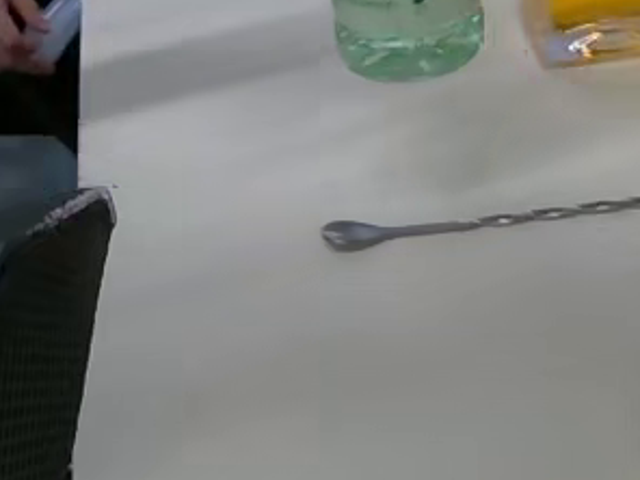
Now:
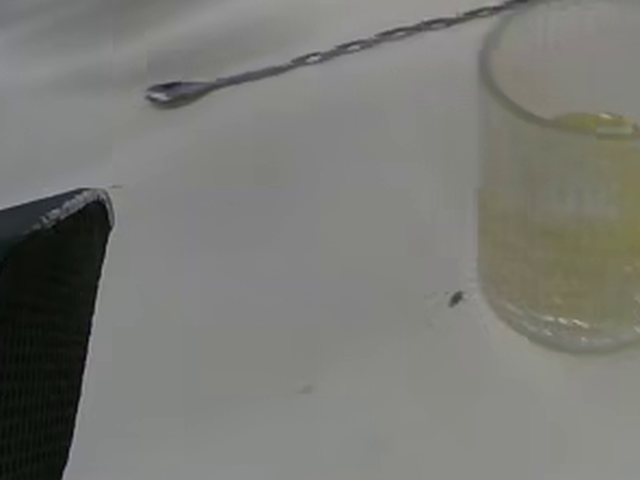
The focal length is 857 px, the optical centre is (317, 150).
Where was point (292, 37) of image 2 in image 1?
[486, 190]
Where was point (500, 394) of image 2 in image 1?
out of view
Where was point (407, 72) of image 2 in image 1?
[606, 256]
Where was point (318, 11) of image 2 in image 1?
[519, 163]
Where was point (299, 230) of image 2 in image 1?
[454, 430]
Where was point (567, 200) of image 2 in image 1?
out of view
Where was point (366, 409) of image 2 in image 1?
out of view
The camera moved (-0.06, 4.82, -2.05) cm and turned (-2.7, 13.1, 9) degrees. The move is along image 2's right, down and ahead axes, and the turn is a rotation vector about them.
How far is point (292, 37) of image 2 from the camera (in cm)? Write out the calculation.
Same point in image 1: (486, 190)
Lens distortion: small
Without the rotation = (486, 190) rotated by (2.7, -13.1, -9) degrees = (290, 138)
Shift in y = 138 - 37 = 101 px
Pixels from centre = 138 - 150 = -12 px
Depth = (focal length * move down - pixels from centre * move ahead) / shift = (857 * 4.82 - (-12) * (-2.05)) / 101 = (4130.74 - 24.6) / 101 = 4106.14 / 101 = 40.7 cm
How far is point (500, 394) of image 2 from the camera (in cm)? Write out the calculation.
Same point in image 1: out of view, so can't triangulate
Depth ~ 26.1 cm
